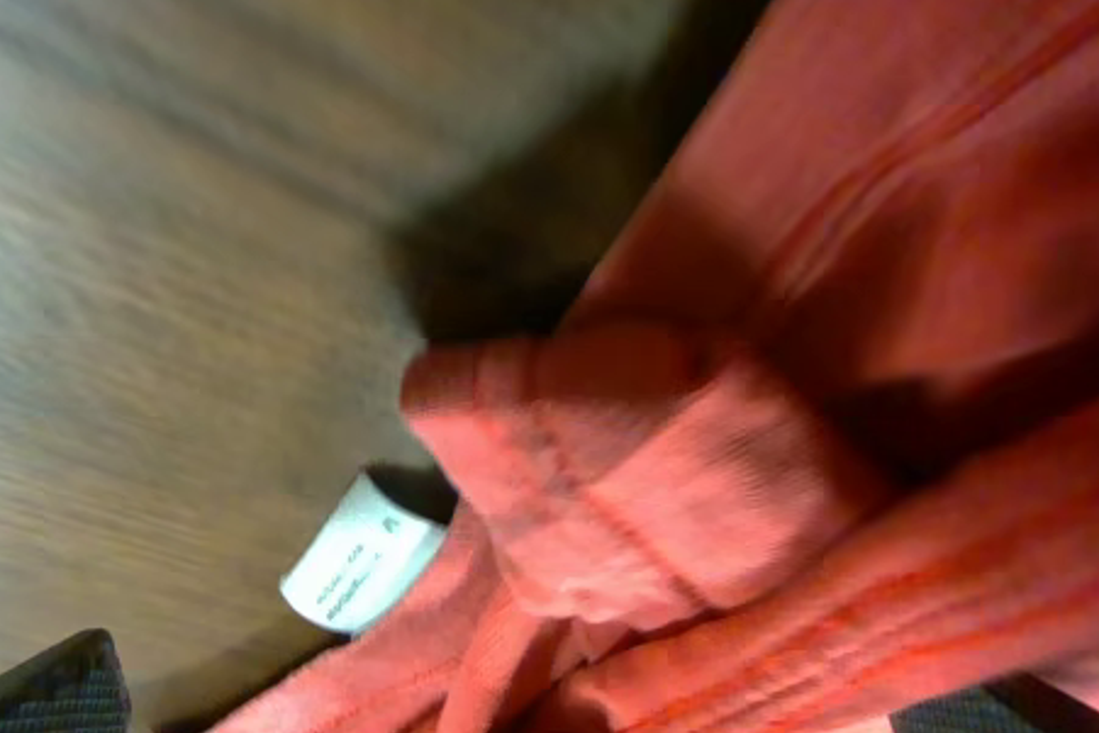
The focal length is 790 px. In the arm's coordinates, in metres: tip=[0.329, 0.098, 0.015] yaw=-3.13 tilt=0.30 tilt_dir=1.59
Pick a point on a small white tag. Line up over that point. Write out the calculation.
Small white tag: pixel (369, 556)
Spot straight below the gripper: (509, 589)
Offset right in the image ~ -0.020 m
Offset up in the image ~ -0.009 m (measured parallel to the ground, though from here the point appears above the landing spot)
Image right, in the arm's axes = (cos(yaw), sin(yaw)) = (cos(-3.13), sin(-3.13)) = (-1.000, -0.012)
Image up, in the arm's axes = (-sin(yaw), cos(yaw)) = (0.012, -1.000)
Move = offset right * image right + offset up * image up = -0.020 * (-1.000, -0.012) + (-0.009) * (0.012, -1.000) = (0.020, 0.009) m
Goal = tip + move = (0.329, 0.098) + (0.020, 0.009) = (0.349, 0.107) m
Distance to move = sqrt(0.020**2 + 0.009**2) = 0.022 m
Already lined up (within 0.02 m)? 0.022 >= 0.02, so no
